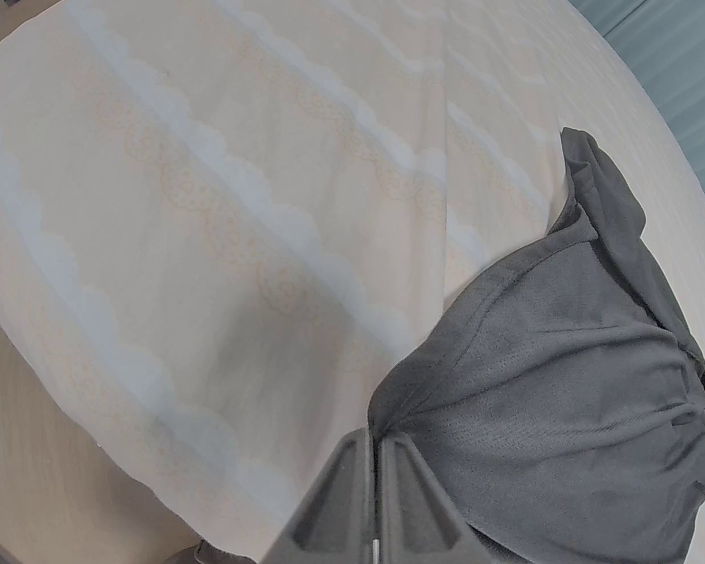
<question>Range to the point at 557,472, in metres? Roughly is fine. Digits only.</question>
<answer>0.12</answer>
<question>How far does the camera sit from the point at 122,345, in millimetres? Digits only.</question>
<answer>89</answer>
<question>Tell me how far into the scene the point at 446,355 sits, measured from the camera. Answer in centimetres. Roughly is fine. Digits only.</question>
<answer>11</answer>
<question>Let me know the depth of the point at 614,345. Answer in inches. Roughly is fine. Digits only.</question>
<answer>6</answer>
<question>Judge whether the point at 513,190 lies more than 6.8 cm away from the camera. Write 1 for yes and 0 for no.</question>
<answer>1</answer>
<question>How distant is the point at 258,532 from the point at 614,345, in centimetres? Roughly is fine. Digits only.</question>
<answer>23</answer>
